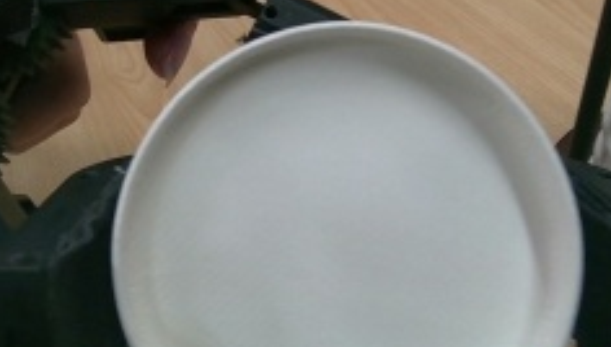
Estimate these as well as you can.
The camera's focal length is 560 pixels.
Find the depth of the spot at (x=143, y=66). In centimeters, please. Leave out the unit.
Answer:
32.8
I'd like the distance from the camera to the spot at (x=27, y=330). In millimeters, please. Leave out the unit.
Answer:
64
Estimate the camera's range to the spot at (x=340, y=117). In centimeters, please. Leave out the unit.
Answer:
7.2
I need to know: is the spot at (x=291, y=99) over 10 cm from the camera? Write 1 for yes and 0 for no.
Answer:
0
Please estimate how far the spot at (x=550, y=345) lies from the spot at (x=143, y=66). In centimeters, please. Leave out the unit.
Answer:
29.9
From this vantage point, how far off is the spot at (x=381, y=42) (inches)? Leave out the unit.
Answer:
2.8
